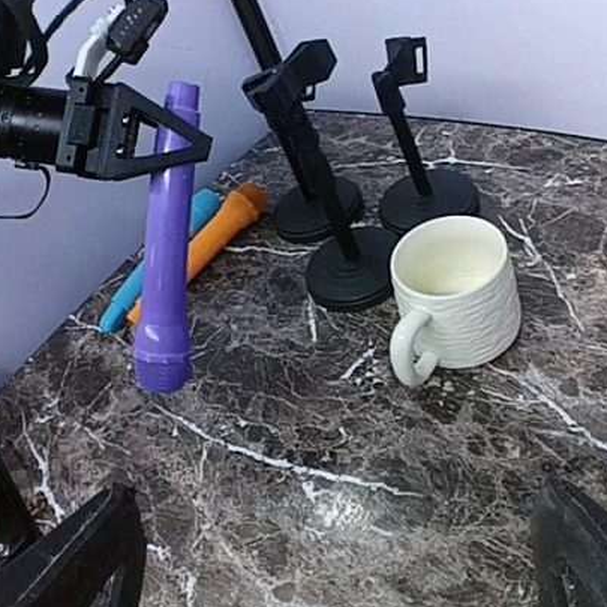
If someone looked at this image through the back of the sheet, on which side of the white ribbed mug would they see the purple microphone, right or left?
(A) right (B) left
A
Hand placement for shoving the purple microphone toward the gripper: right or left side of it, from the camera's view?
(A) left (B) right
A
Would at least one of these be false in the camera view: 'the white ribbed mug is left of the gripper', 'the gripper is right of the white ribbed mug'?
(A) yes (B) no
A
